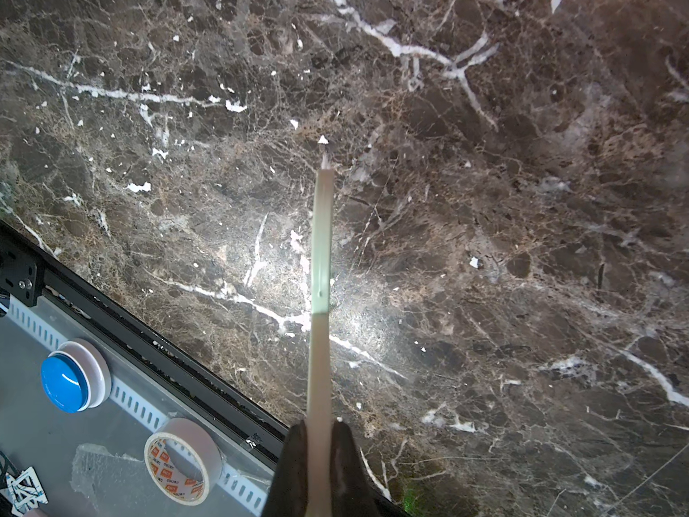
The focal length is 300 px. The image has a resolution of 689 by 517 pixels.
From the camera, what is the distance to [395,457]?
11.28 inches

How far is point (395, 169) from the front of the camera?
0.793 feet

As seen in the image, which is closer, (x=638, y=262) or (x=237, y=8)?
(x=638, y=262)

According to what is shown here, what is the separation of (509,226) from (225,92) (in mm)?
253

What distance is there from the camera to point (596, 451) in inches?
9.70

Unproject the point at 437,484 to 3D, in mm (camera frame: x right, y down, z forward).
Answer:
(84, 195, 281)

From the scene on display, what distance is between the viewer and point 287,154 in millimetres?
258

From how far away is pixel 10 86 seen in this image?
0.313 meters

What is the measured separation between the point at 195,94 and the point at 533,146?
27.5 cm

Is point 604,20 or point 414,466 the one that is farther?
point 414,466

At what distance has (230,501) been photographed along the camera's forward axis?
342 mm

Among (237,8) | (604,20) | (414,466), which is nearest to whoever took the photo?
(604,20)

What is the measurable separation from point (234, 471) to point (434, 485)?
22.1 centimetres

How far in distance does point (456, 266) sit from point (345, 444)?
0.189 metres

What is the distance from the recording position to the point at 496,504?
0.272 m

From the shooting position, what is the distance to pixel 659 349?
226 millimetres

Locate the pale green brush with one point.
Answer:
(319, 269)

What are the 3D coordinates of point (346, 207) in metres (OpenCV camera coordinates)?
(0.001, -0.039, 0.256)
